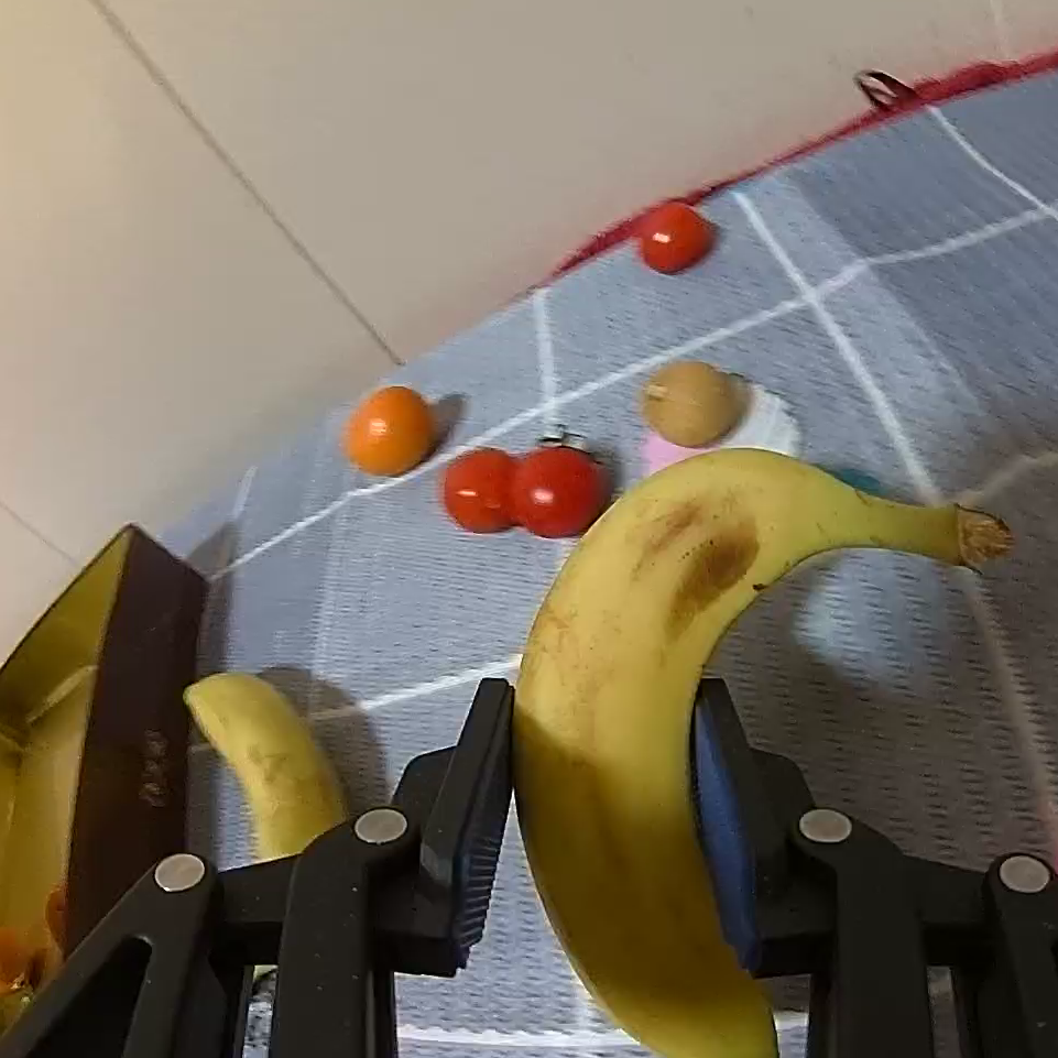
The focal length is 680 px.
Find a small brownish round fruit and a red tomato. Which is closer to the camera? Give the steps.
Small brownish round fruit: pixel (690, 405), depth ≈ 19.3 cm
Red tomato: pixel (477, 484), depth ≈ 21.7 cm
Compare the depths: 19.3 < 21.7
Closer: small brownish round fruit
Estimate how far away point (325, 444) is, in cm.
33.7
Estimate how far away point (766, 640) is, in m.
0.159
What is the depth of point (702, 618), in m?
0.115
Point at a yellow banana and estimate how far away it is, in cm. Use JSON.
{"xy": [293, 787], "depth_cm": 16.8}
